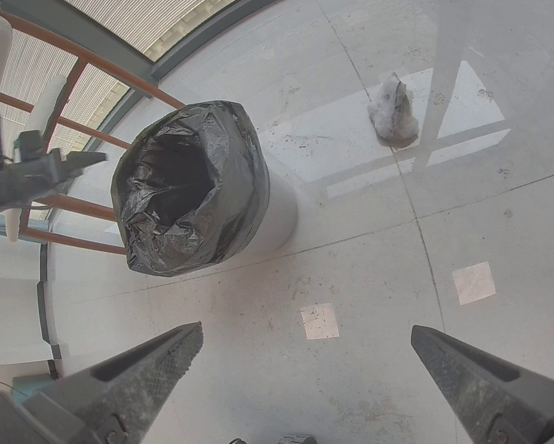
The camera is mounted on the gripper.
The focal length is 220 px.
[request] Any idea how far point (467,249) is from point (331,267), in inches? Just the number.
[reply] 10
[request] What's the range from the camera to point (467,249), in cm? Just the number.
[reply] 29
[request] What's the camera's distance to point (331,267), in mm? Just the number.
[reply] 409
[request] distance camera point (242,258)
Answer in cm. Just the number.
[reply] 51
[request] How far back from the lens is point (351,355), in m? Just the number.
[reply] 0.36
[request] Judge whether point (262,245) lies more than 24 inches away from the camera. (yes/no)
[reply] No
